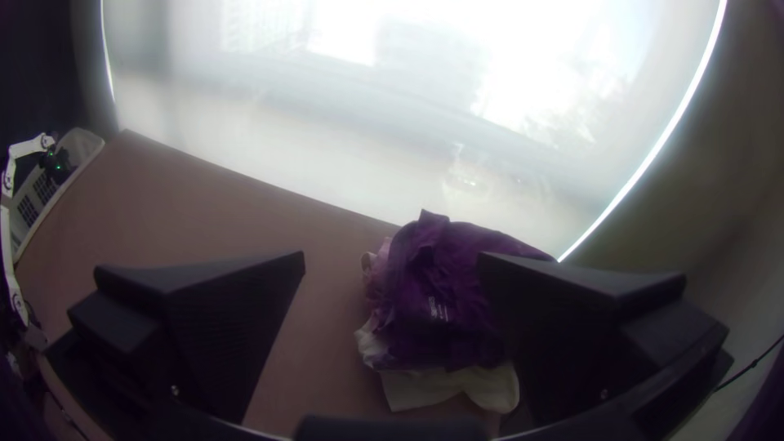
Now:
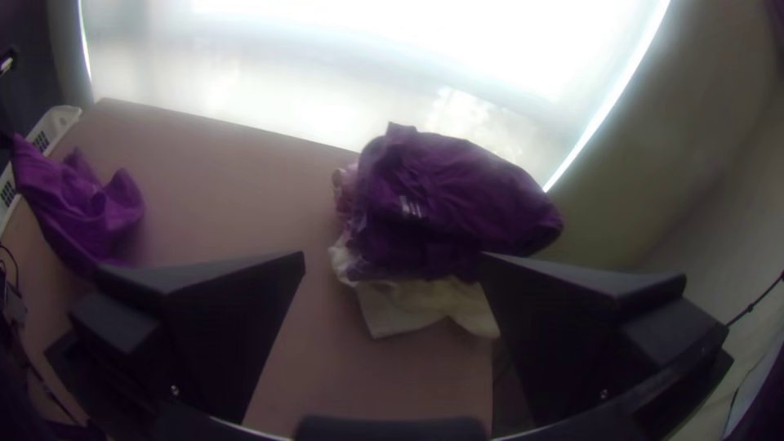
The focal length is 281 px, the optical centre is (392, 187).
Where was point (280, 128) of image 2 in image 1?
[306, 183]
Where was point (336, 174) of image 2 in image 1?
[365, 258]
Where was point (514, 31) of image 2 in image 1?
[551, 100]
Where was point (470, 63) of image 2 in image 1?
[504, 133]
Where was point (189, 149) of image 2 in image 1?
[213, 208]
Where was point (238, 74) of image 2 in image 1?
[263, 126]
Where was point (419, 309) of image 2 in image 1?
[437, 388]
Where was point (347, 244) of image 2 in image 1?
[374, 332]
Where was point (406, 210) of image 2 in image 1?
[434, 314]
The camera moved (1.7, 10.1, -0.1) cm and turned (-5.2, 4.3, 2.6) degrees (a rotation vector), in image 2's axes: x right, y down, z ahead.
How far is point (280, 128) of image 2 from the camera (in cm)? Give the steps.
In image 1: (306, 183)
Lens distortion: too large to triangulate
Depth by eye: about 74.4 cm
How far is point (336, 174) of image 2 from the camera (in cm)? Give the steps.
In image 1: (365, 258)
Lens distortion: small
With the camera's turn undone = (365, 258) rotated by (5.2, -4.3, -2.6) degrees = (347, 234)
Disparity in y = 234 - 174 = 60 px
Pixels from centre = 234 - 187 = 47 px
Depth = (focal length * move down - pixels from centre * move ahead) / disparity = (281 * 10.1 - 47 * (-0.1)) / 60 = (2838.1 - (-4.7)) / 60 = 2842.8 / 60 = 47.4 cm
